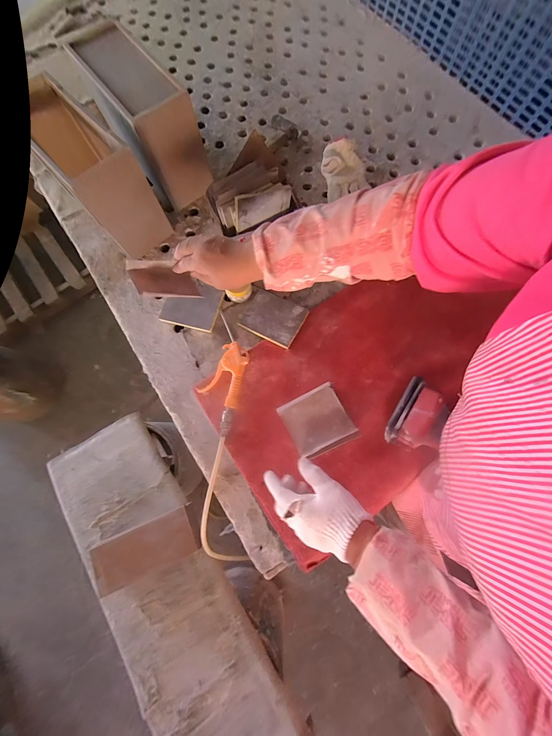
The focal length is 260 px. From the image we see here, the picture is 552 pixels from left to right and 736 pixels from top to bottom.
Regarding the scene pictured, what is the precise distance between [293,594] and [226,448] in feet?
3.22

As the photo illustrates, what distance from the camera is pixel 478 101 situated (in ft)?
2.31

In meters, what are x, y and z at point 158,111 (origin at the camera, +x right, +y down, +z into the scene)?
(-0.203, -0.445, 0.449)

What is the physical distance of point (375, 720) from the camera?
1021 mm

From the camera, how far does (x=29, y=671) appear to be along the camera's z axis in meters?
1.02

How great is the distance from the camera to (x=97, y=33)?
530mm

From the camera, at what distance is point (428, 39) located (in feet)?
2.37

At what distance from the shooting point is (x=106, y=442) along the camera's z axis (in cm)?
83.6

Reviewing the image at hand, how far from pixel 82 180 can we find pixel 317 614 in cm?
156.7

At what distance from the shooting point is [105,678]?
1.13m

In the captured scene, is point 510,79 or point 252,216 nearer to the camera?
point 252,216

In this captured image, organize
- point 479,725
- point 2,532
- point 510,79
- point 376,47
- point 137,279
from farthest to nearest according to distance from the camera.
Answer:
point 2,532, point 376,47, point 510,79, point 137,279, point 479,725

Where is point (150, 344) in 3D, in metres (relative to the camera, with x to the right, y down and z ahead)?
(-0.275, -0.052, 0.570)

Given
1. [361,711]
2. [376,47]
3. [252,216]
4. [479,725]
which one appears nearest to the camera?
[479,725]

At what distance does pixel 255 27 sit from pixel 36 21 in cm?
69.6

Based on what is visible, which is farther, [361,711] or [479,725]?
[361,711]

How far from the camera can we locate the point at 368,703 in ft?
3.36

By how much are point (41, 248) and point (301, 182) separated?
4.829ft

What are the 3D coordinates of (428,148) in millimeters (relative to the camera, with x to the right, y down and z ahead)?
(400, -575, 681)

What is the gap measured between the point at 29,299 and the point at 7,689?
160.3 cm

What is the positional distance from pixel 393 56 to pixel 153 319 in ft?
3.35

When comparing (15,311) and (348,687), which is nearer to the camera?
(348,687)

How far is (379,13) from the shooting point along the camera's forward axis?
78.8 centimetres
